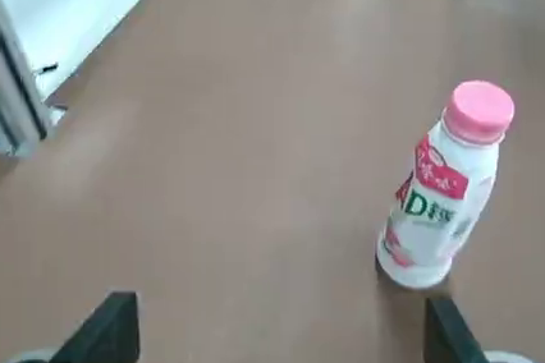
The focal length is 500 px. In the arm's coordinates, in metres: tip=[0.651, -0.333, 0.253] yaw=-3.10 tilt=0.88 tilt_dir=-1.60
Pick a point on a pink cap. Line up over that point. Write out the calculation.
Pink cap: at (481, 109)
Where the gripper would land: below the image
Gap right in the image ≈ 0.116 m
Gap up in the image ≈ 0.153 m
Image right, in the arm's axes = (cos(yaw), sin(yaw)) = (cos(-3.10), sin(-3.10)) = (-0.999, -0.042)
Image up, in the arm's axes = (-sin(yaw), cos(yaw)) = (0.042, -0.999)
Move = gap right * image right + gap up * image up = 0.116 * (-0.999, -0.042) + 0.153 * (0.042, -0.999) = (-0.109, -0.158) m
Goal = tip + move = (0.651, -0.333) + (-0.109, -0.158) = (0.542, -0.491) m
Length of the move = sqrt((-0.109)^2 + (-0.158)^2) = 0.192 m
Lined up already (within 0.02 m)? 0.192 >= 0.02, so no
